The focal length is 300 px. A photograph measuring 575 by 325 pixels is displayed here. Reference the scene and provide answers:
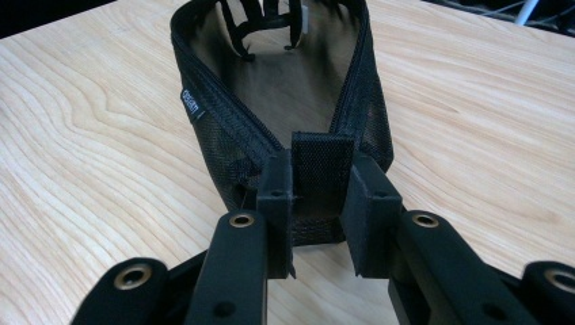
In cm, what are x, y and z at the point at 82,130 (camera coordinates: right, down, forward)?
(-15.0, -2.3, 21.4)

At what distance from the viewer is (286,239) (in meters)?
0.076

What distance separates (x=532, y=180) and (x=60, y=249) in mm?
273

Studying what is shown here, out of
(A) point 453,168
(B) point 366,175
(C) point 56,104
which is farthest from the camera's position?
(C) point 56,104

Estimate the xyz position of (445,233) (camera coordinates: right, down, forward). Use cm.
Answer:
(3.6, 1.6, 6.7)

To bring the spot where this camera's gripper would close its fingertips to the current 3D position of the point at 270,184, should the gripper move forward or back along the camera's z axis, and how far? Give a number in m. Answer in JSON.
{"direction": "back", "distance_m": 0.033}

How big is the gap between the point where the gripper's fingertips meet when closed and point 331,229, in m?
0.030

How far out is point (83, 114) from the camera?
0.226m

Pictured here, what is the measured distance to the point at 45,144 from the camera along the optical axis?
20.5 cm

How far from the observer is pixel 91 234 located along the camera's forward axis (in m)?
0.159

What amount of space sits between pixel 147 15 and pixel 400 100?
30.7cm

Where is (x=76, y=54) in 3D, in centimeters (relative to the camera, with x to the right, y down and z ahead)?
(-20.7, -10.6, 28.8)

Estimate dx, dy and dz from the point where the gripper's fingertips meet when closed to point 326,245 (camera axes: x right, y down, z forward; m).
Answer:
(0.012, 0.037, 0.041)

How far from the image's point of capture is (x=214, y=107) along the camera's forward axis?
0.117 m

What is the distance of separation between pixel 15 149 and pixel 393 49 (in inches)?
12.59

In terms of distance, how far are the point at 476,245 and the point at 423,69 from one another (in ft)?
0.556

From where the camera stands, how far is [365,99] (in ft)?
0.376

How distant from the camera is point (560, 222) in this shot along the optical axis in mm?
161

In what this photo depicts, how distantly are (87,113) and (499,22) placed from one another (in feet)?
1.375

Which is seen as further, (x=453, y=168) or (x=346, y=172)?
(x=453, y=168)

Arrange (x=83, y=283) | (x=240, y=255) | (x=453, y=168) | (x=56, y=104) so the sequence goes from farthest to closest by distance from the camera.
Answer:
(x=56, y=104), (x=453, y=168), (x=83, y=283), (x=240, y=255)

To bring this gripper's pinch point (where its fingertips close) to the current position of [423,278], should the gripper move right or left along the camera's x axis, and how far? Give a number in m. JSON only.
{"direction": "right", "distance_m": 0.018}

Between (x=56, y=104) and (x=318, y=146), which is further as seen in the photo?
(x=56, y=104)

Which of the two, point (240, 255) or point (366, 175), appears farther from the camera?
point (366, 175)

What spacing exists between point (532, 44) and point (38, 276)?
1.416 feet

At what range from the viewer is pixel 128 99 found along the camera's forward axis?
0.783 feet

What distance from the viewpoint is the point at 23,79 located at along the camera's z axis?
26.0 centimetres
